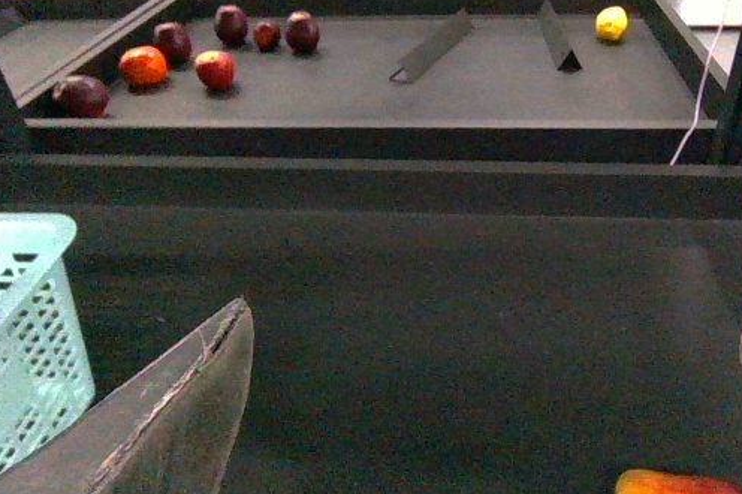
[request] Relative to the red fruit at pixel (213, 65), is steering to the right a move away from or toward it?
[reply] away from
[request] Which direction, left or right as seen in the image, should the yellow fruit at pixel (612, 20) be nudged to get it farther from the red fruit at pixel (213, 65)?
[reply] right
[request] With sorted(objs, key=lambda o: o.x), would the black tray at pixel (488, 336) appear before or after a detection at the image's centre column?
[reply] after
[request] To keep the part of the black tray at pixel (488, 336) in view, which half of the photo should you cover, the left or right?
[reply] left
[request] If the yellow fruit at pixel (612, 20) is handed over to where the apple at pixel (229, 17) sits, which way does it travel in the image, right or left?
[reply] left
